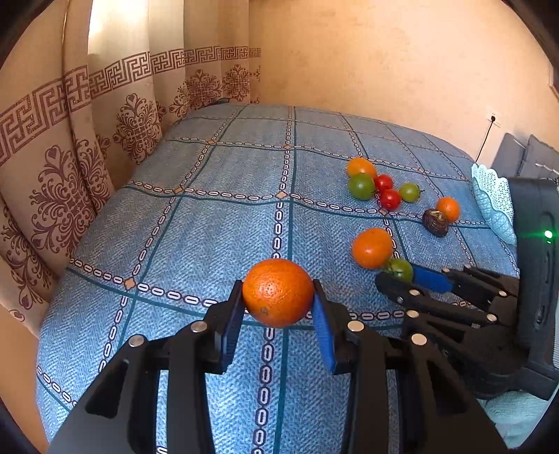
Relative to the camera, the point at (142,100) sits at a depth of 10.2 inches.
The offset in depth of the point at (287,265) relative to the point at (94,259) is -2.1 inches.
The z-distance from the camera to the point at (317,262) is 7.3 inches.
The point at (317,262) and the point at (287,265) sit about 3.3 inches from each other.
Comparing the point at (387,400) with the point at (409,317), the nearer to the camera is the point at (387,400).
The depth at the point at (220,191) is 9.6 inches.
